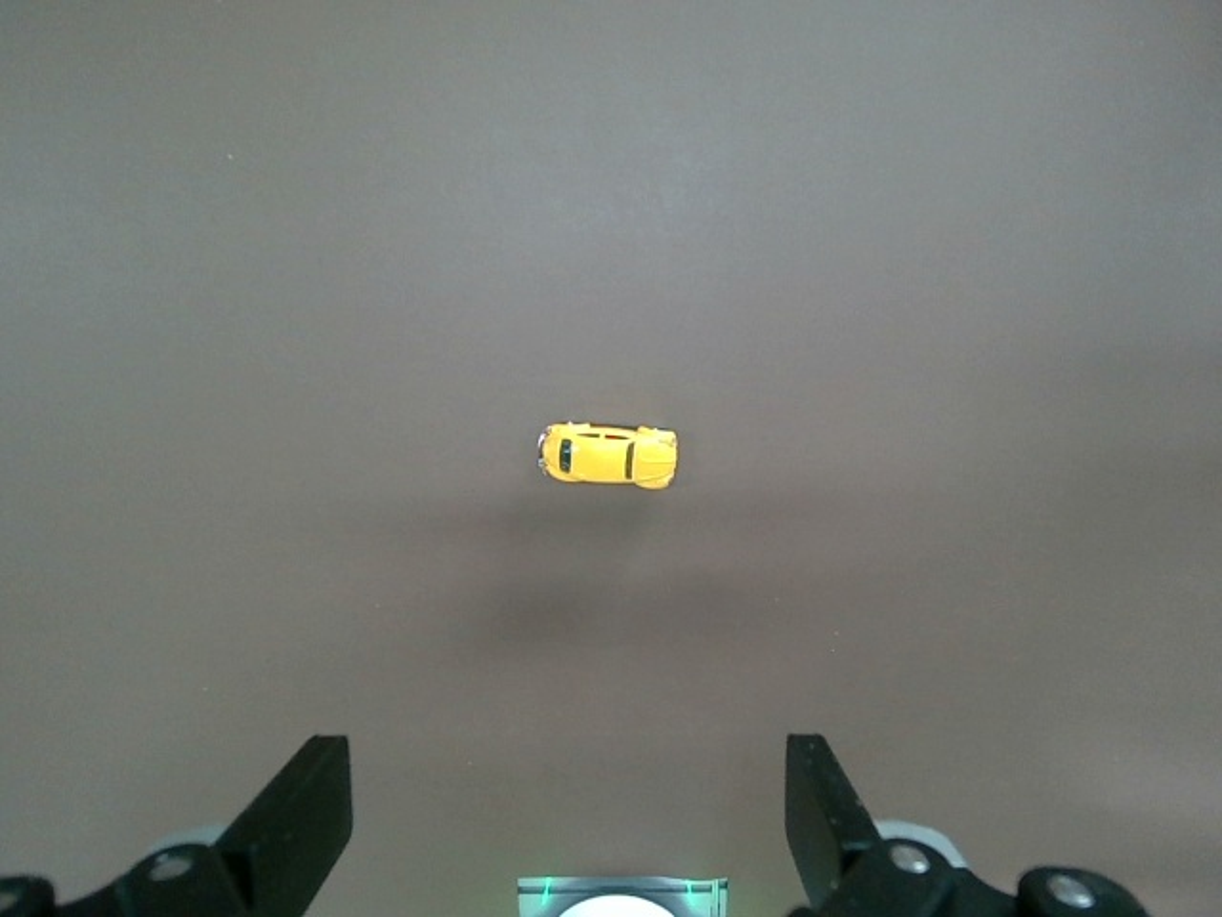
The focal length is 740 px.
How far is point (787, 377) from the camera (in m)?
0.589
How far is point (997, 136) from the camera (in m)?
0.550
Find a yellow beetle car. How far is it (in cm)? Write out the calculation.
Location: (579, 453)
Opposite edges: (538, 450), (677, 459)
Apparent size = √((677 - 538)² + (459 - 450)²) = 139 px
Actual size ≈ 10.9 cm
Depth = focal length · actual size / apparent size = 740 · 10.9 / 139 = 58.0 cm
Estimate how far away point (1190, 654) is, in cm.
63.2
